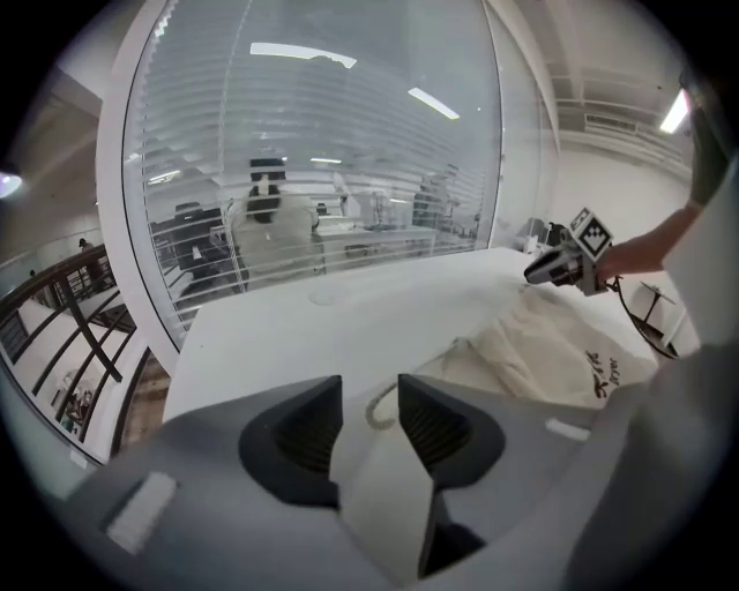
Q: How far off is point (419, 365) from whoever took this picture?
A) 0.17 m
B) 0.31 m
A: A
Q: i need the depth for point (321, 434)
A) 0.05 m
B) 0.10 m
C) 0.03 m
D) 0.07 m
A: D
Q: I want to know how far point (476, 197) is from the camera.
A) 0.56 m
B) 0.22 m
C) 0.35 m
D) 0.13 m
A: A
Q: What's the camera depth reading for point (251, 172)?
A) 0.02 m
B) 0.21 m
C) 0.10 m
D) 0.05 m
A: B
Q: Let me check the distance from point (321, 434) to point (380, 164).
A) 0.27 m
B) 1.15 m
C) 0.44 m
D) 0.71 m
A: C
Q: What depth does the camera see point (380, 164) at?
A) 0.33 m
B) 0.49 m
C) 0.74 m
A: A
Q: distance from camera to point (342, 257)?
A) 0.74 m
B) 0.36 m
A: B
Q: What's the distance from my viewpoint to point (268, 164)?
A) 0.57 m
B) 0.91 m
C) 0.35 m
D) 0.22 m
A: D
